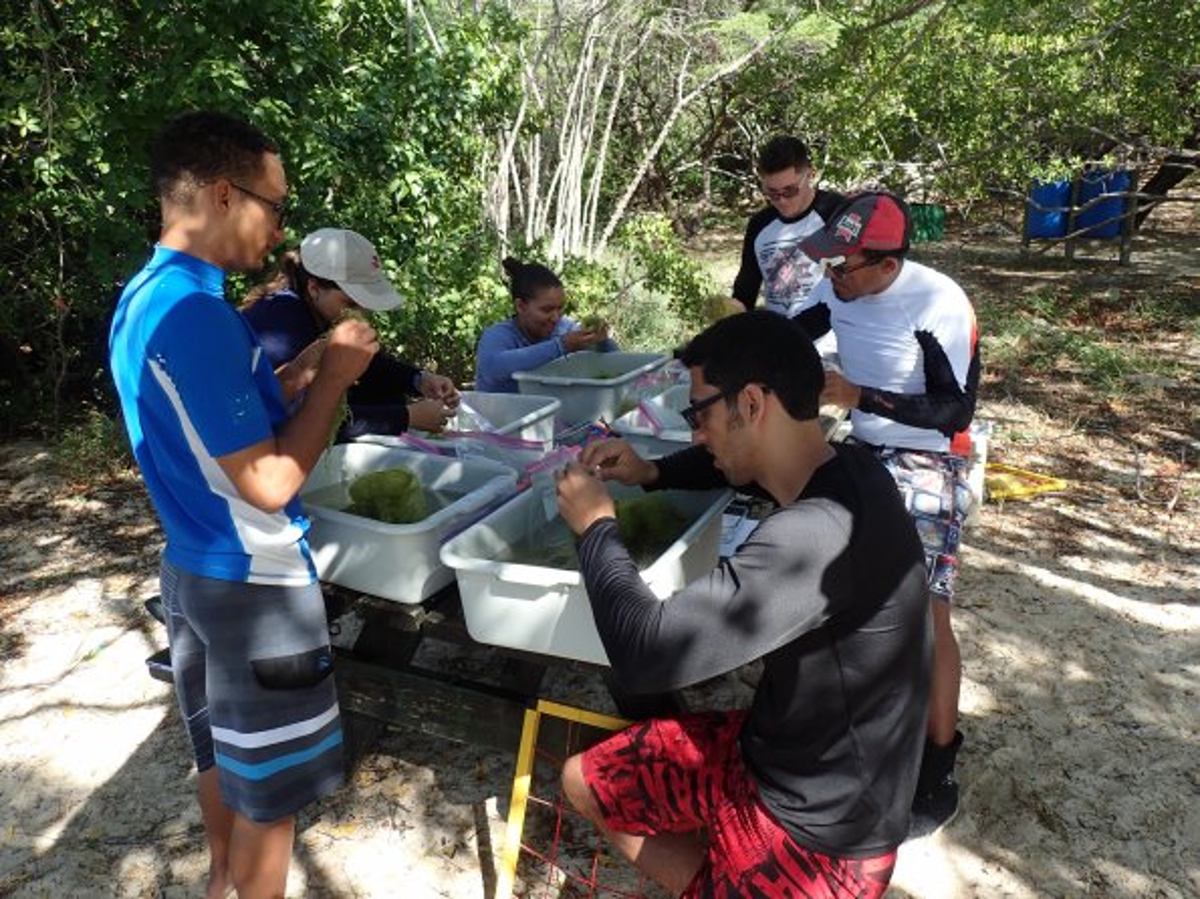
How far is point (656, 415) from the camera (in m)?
2.912
